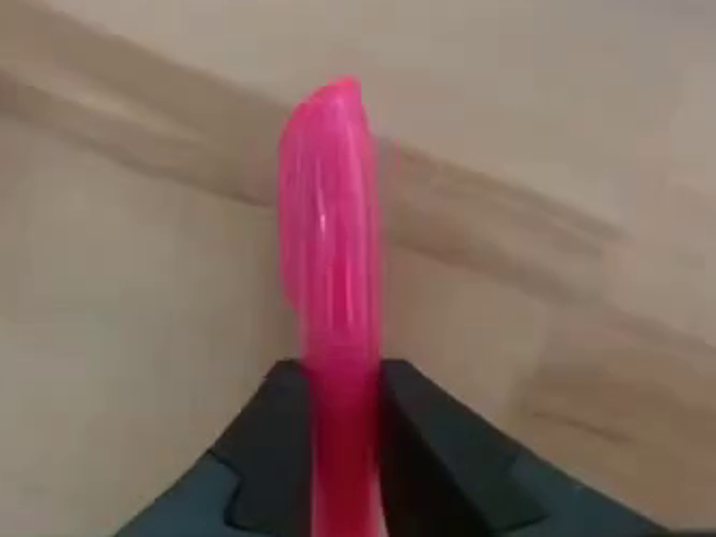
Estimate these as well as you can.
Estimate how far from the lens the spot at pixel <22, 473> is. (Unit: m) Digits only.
0.121

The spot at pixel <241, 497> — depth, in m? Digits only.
0.064

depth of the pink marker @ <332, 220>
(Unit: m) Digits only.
0.113

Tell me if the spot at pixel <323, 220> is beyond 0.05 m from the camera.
Yes.

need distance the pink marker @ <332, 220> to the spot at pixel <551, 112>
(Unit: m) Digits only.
0.041

